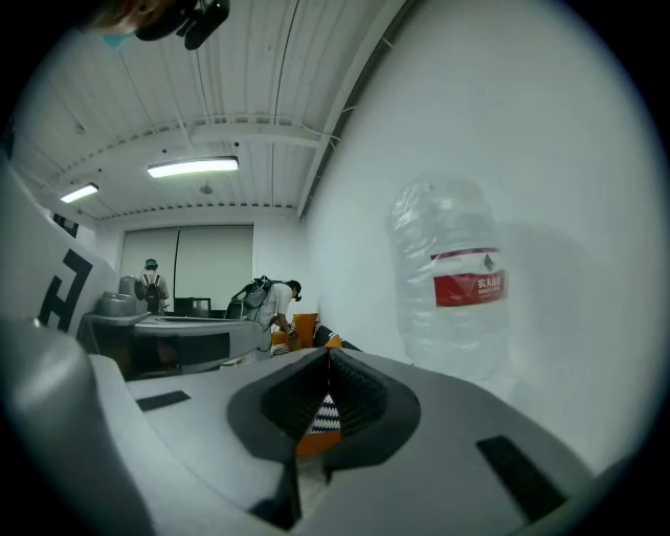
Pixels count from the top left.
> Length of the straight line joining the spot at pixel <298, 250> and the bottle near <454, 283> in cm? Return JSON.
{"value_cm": 297}
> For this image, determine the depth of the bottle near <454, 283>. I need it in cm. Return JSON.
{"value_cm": 24}
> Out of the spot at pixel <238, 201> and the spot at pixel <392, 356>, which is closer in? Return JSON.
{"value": "spot at pixel <392, 356>"}
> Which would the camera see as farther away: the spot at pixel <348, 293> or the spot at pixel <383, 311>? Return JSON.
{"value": "spot at pixel <348, 293>"}
